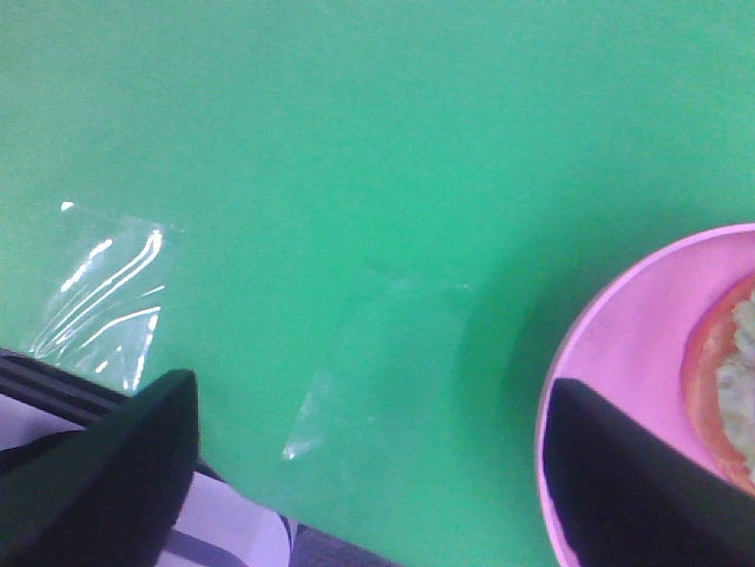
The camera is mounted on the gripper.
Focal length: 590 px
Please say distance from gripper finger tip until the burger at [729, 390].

Straight-line range from the fingertips to the burger at [729, 390]: 17.8 cm.

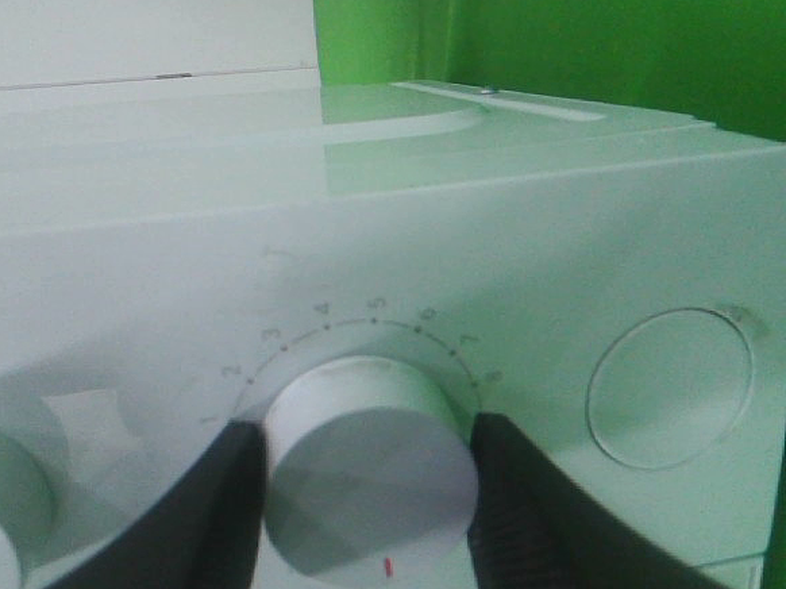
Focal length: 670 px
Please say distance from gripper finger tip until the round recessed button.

Straight-line range from the fingertips to the round recessed button: 6.4 cm.

